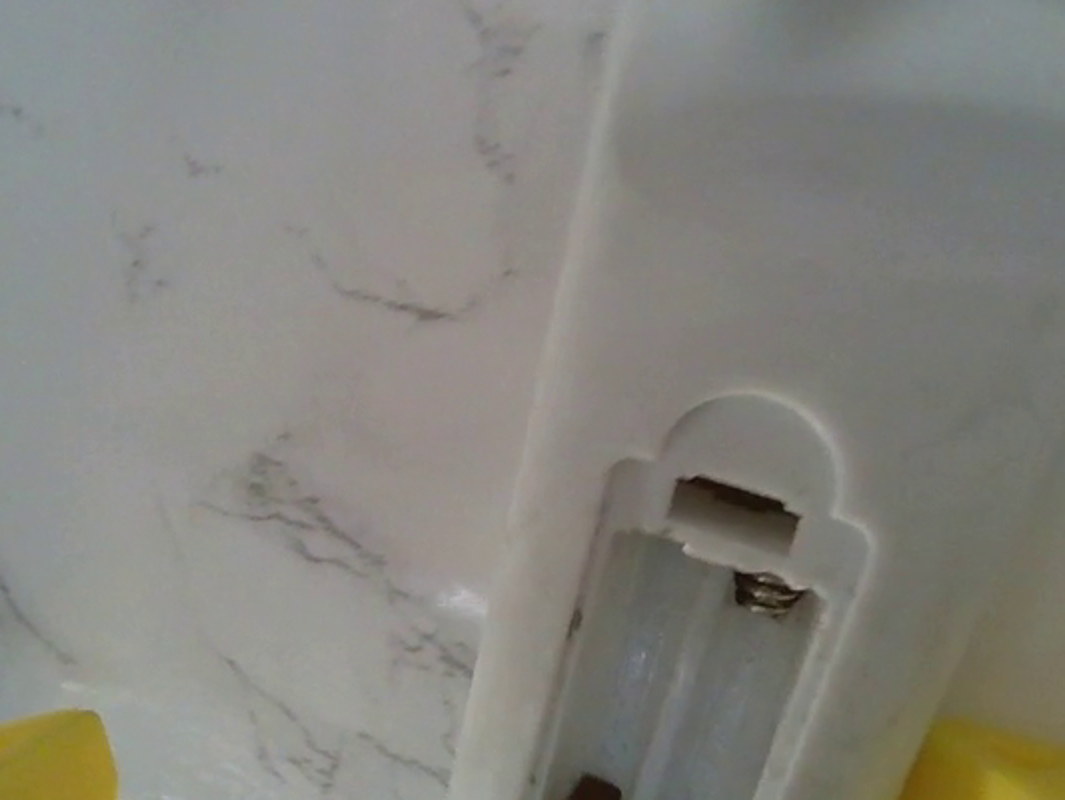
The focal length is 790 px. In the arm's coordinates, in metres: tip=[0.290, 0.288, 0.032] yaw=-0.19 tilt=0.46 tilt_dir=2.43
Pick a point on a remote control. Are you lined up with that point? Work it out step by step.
Remote control: at (814, 265)
Spot straight below the gripper: (498, 754)
Gap right in the image ~ 0.031 m
Gap up in the image ~ 0.056 m
Image right, in the arm's axes = (cos(yaw), sin(yaw)) = (cos(-0.19), sin(-0.19)) = (0.982, -0.189)
Image up, in the arm's axes = (-sin(yaw), cos(yaw)) = (0.189, 0.982)
Move = gap right * image right + gap up * image up = 0.031 * (0.982, -0.189) + 0.056 * (0.189, 0.982) = (0.041, 0.049) m
Goal = tip + move = (0.290, 0.288) + (0.041, 0.049) = (0.331, 0.337) m
Length of the move = sqrt(0.041**2 + 0.049**2) = 0.064 m
Lined up (within 0.02 m)? 0.064 >= 0.02, so no
